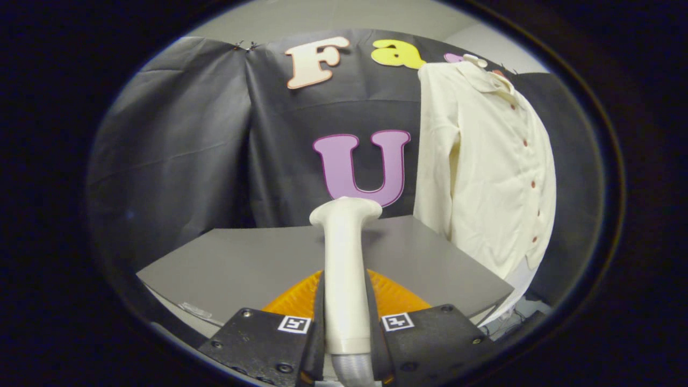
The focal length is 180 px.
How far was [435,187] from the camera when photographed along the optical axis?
0.272 m

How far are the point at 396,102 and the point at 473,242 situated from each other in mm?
554

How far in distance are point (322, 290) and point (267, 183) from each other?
0.535 meters

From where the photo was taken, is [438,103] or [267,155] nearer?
[438,103]

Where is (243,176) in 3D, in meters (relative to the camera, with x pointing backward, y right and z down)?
(-0.490, -0.336, -0.088)

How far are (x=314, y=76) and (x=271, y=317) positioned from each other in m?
0.742

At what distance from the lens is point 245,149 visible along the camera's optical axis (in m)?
0.486

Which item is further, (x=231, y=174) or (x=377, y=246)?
(x=231, y=174)

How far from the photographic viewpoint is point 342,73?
19.26 inches

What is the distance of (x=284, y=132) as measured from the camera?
56.2cm

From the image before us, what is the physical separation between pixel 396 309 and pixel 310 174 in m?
0.589

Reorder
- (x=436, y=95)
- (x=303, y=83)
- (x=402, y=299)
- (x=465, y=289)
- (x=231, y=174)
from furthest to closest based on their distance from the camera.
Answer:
1. (x=303, y=83)
2. (x=231, y=174)
3. (x=436, y=95)
4. (x=465, y=289)
5. (x=402, y=299)

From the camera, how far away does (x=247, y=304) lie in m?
0.128

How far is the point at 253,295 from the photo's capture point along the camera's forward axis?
0.477 feet

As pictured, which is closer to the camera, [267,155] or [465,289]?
[465,289]

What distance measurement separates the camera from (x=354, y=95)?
1.690 ft

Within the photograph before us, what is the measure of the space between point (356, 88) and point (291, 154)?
36.4cm

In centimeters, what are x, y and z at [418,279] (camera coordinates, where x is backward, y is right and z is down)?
(-16.1, 7.6, 9.7)

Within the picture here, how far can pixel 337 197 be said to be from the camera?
0.636 m

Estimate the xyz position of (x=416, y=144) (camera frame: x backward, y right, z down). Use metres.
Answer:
(-0.538, 0.231, -0.218)

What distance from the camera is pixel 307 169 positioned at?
2.004ft

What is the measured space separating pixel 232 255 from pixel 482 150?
464mm

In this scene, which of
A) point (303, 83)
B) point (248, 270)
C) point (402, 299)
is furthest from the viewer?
point (303, 83)
